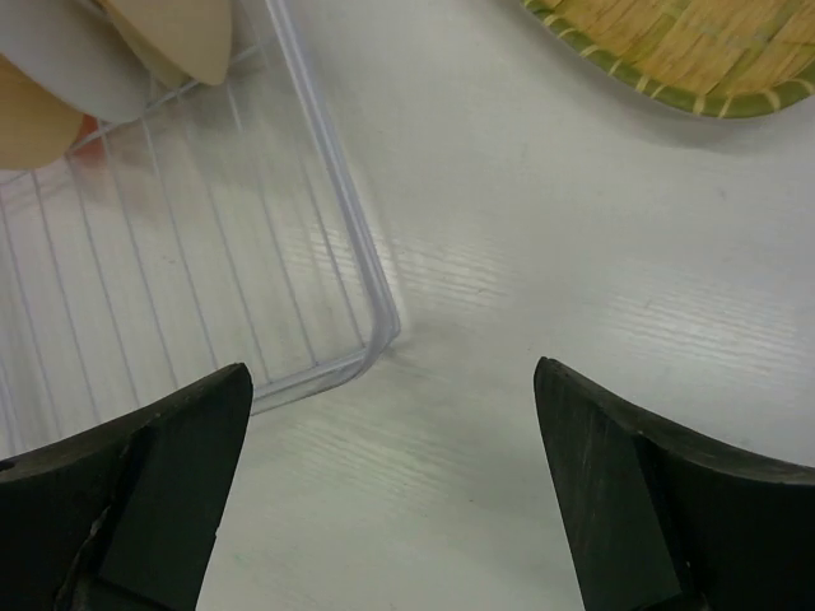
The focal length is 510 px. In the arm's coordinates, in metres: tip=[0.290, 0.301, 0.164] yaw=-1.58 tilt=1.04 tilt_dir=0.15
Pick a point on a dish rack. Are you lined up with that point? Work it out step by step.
Dish rack: at (196, 241)
Spot straight below the gripper: (464, 377)
Gap right in the image ≈ -0.171 m
Gap up in the image ≈ 0.088 m
Image right, in the arm's axes = (cos(yaw), sin(yaw)) = (cos(-1.58), sin(-1.58)) = (-0.009, -1.000)
Image up, in the arm's axes = (-sin(yaw), cos(yaw)) = (1.000, -0.009)
Move = gap right × image right + gap up × image up = -0.171 × (-0.009, -1.000) + 0.088 × (1.000, -0.009) = (0.090, 0.170) m
New position = tip + move = (0.290, 0.301) + (0.090, 0.170) = (0.380, 0.471) m
Distance to move = √(0.090² + 0.170²) = 0.192 m
Lined up (within 0.02 m)? 0.192 ≥ 0.02, so no
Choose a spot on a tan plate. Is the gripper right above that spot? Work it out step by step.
Tan plate: at (38, 124)
Spot straight below the gripper: (464, 377)
Gap right in the image ≈ -0.216 m
Gap up in the image ≈ 0.138 m
Image right, in the arm's axes = (cos(yaw), sin(yaw)) = (cos(-1.58), sin(-1.58)) = (-0.009, -1.000)
Image up, in the arm's axes = (-sin(yaw), cos(yaw)) = (1.000, -0.009)
Move = gap right × image right + gap up × image up = -0.216 × (-0.009, -1.000) + 0.138 × (1.000, -0.009) = (0.140, 0.215) m
New position = tip + move = (0.290, 0.301) + (0.140, 0.215) = (0.430, 0.516) m
Distance to move = √(0.140² + 0.215²) = 0.257 m
Lined up (within 0.02 m)? 0.257 ≥ 0.02, so no
